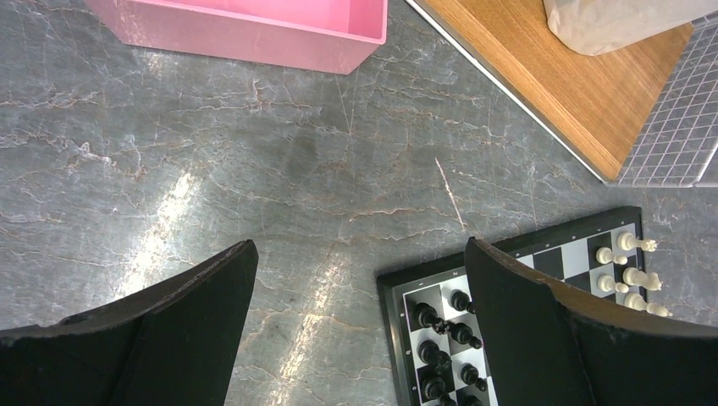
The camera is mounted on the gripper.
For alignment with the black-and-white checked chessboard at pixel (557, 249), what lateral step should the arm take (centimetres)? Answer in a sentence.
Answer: The left/right displacement of the black-and-white checked chessboard at pixel (557, 249) relative to the tool tip is 17.8cm right.
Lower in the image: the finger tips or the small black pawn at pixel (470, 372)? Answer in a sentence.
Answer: In the image, the small black pawn at pixel (470, 372) appears lower than the finger tips.
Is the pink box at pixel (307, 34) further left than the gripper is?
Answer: Yes.
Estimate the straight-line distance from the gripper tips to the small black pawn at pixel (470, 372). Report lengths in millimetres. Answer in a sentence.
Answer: The small black pawn at pixel (470, 372) is located 217mm from the end effector's fingertips.
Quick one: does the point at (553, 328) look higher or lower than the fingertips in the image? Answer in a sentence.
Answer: In the image, the point at (553, 328) appears lower than the fingertips.
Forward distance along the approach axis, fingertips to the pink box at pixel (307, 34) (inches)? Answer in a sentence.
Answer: The fingertips would come level with the pink box at pixel (307, 34) after a forward move of 4.6in.
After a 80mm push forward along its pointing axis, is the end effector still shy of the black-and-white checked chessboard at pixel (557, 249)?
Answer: Yes.
